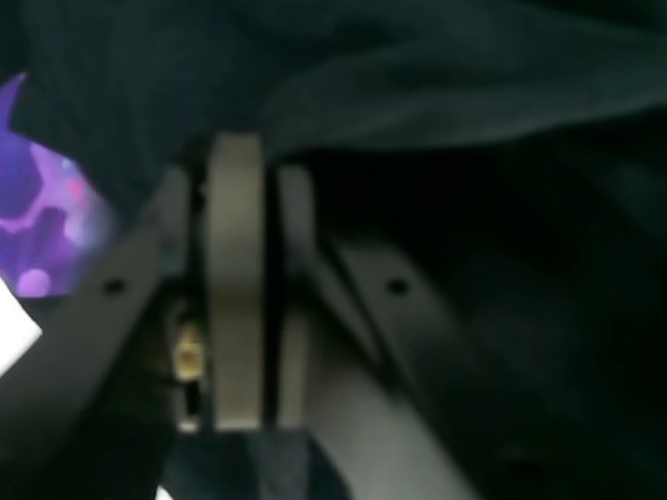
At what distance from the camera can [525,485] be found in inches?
2.28

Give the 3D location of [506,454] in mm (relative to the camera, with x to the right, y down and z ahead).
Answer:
(14, 17, 61)

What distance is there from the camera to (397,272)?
3.42 inches

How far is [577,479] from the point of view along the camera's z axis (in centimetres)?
5.9

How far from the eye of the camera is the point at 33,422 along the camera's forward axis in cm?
5.9

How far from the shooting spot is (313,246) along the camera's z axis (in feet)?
0.305

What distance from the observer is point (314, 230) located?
0.096m

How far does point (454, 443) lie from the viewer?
0.061 meters

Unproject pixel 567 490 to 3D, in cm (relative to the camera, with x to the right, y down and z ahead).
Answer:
(1.8, 1.9, 5.8)

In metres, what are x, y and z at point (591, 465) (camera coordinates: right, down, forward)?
(0.021, 0.018, 0.060)

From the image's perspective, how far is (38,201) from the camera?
20.0 cm

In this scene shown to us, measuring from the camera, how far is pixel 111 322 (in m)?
0.075
